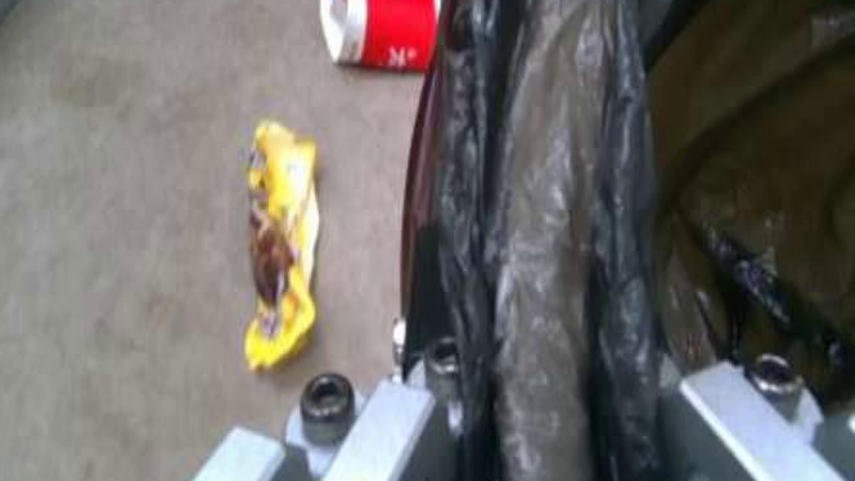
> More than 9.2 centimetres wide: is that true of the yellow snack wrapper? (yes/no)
no
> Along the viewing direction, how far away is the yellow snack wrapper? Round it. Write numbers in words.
fifty-three centimetres
